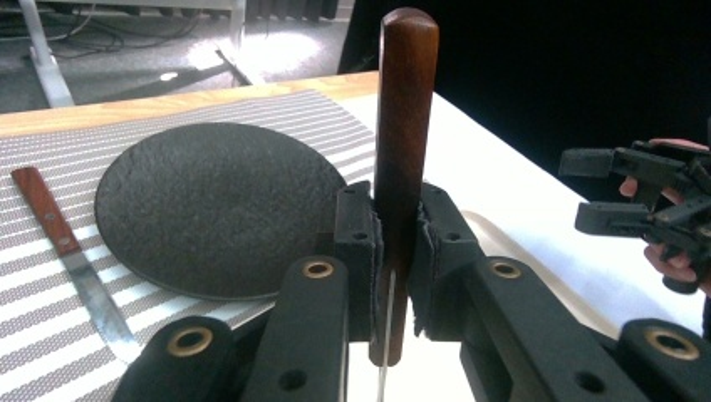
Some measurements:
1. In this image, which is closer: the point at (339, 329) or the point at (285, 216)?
the point at (339, 329)
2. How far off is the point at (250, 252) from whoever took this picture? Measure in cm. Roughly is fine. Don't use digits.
twenty-nine centimetres
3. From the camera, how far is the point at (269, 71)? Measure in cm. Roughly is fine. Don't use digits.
one hundred eighty-six centimetres
